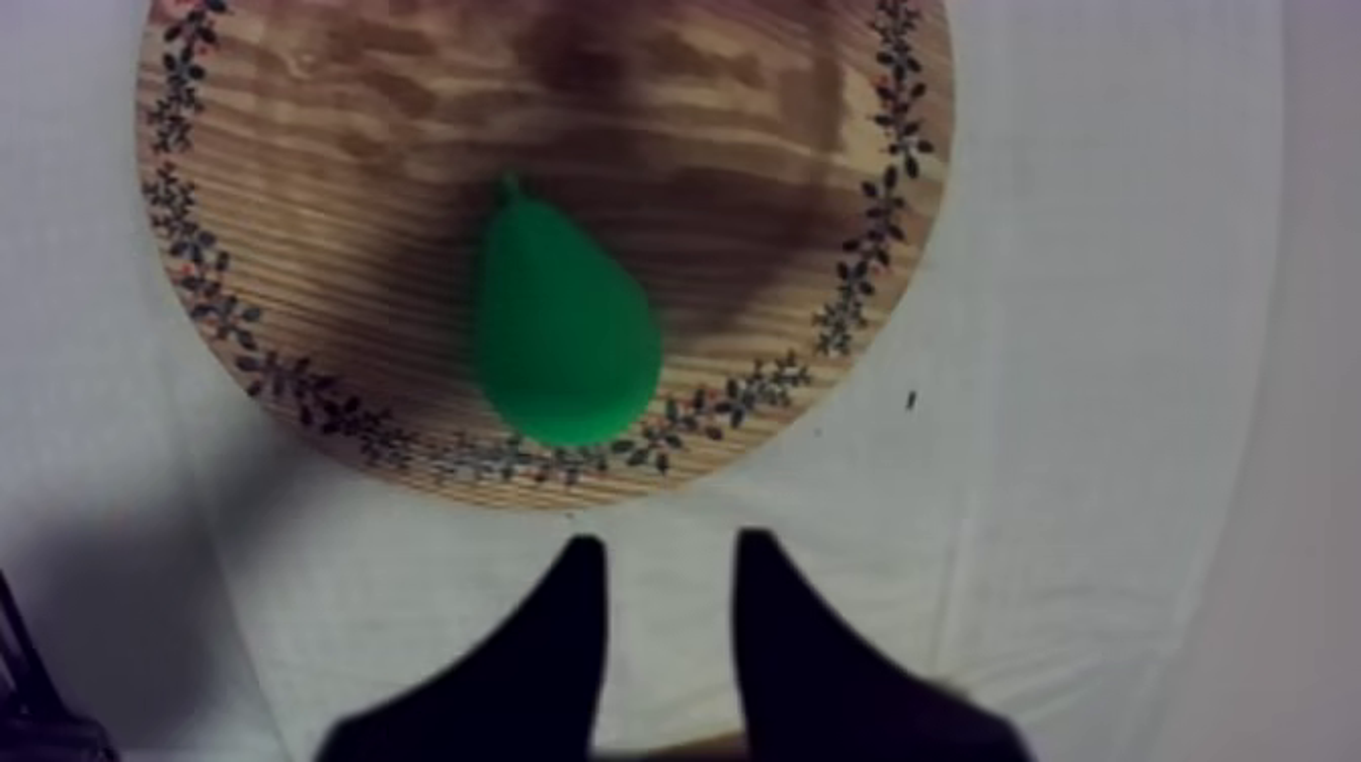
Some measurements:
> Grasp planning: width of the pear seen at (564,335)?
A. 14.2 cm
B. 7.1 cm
B
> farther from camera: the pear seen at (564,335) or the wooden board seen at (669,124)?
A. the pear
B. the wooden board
B
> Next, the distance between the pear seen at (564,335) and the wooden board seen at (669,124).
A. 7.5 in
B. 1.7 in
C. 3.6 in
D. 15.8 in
C
